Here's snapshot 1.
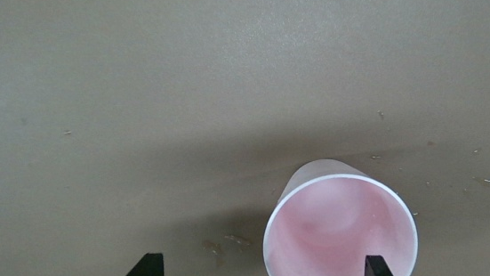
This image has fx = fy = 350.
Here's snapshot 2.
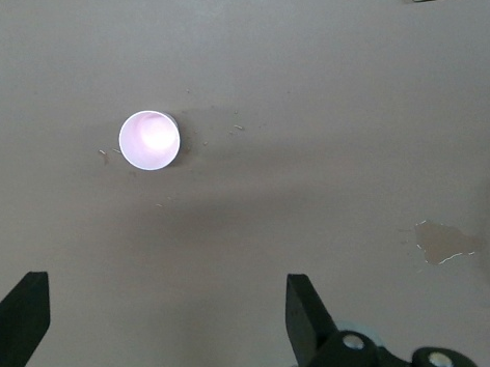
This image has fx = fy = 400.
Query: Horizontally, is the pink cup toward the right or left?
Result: left
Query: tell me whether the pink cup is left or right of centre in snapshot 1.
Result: right
